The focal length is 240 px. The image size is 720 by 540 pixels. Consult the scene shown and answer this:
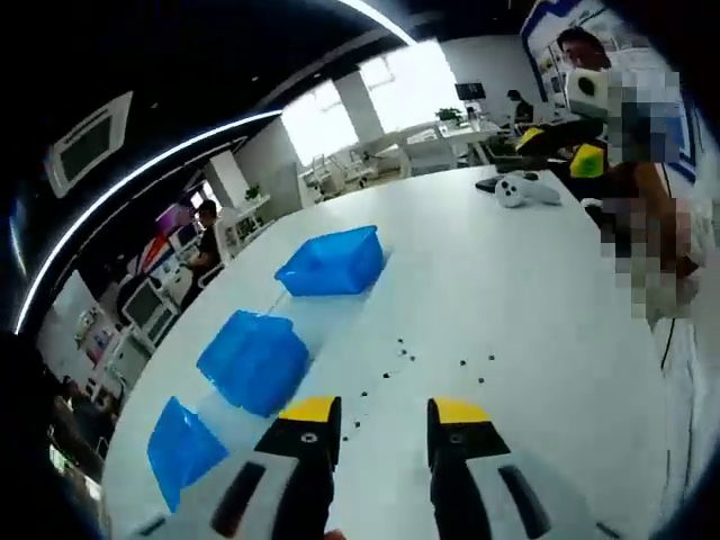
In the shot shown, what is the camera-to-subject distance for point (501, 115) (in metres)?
2.740

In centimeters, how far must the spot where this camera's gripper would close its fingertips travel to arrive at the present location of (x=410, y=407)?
9.2

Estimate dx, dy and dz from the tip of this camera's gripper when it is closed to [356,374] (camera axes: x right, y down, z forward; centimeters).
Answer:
(-2.2, 3.8, 12.0)

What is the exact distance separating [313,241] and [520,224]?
0.394m

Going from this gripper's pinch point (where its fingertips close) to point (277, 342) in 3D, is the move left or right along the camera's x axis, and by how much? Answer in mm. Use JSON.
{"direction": "left", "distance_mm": 112}

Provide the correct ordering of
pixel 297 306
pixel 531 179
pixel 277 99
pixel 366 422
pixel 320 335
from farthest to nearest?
pixel 277 99
pixel 531 179
pixel 297 306
pixel 320 335
pixel 366 422

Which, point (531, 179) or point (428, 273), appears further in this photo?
point (531, 179)

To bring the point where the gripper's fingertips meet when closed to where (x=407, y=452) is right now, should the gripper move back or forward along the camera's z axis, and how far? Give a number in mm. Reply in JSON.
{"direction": "forward", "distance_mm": 37}

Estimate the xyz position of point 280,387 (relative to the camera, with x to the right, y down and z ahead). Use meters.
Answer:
(-0.116, 0.113, 0.248)

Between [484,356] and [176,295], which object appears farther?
[176,295]

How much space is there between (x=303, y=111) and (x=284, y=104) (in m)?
0.476

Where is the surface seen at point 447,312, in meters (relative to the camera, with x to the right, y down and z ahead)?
(0.078, 0.024, 0.263)

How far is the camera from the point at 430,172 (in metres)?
1.836

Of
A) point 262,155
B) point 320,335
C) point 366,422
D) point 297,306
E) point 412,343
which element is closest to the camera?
point 366,422

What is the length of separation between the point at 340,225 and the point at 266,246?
1.206ft

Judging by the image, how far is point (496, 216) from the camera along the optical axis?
0.383 metres

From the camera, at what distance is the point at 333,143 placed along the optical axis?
3.949 metres

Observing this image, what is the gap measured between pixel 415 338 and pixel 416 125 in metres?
4.491

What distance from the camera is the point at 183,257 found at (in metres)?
2.345

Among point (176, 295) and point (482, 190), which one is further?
point (176, 295)

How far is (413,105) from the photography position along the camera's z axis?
3.251m

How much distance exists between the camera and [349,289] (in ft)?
1.161

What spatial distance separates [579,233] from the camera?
0.264m

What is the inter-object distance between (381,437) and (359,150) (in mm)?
4701

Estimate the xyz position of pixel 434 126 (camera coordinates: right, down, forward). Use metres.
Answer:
(0.412, -1.215, 1.418)

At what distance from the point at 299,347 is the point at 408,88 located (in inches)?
181.87

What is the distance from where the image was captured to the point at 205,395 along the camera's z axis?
0.984ft
